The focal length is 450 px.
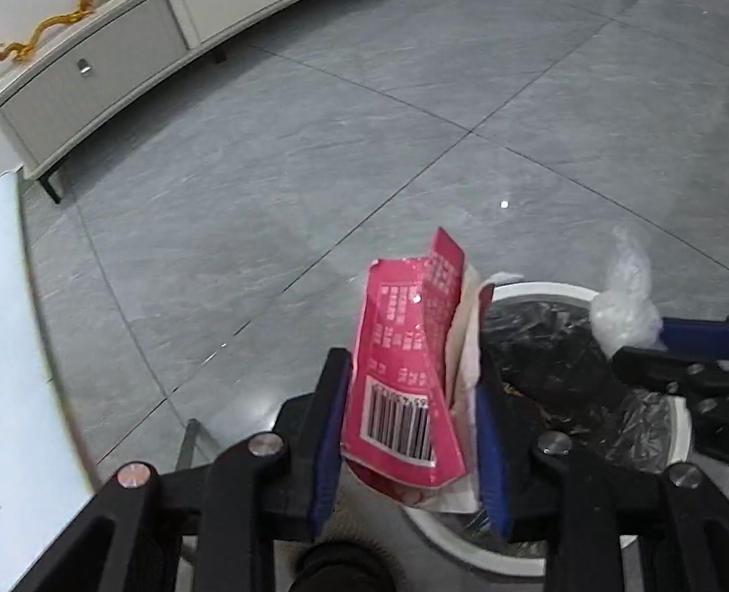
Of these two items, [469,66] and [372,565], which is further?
[469,66]

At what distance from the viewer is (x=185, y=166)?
1.040m

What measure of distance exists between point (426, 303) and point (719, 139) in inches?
41.12

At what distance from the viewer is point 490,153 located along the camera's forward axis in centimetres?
82.8

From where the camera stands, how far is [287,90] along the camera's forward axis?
112.8 centimetres

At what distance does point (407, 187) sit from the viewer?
0.824 m

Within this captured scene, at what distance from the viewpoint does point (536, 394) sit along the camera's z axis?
0.421 m

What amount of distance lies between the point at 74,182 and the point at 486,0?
1501mm

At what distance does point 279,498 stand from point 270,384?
616 millimetres

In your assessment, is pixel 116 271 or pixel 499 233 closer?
pixel 499 233

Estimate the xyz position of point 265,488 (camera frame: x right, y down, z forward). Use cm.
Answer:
(-1.9, 3.6, 7.7)

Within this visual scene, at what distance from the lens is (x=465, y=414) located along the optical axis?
0.104 metres

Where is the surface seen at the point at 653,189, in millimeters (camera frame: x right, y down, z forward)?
(543, -188, 693)

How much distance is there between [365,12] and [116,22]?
0.852 m

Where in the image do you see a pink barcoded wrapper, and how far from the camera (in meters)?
(406, 372), 0.108 meters

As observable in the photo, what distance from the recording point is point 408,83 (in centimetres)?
102.5

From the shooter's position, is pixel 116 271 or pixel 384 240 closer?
pixel 384 240

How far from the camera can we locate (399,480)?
9.7 centimetres
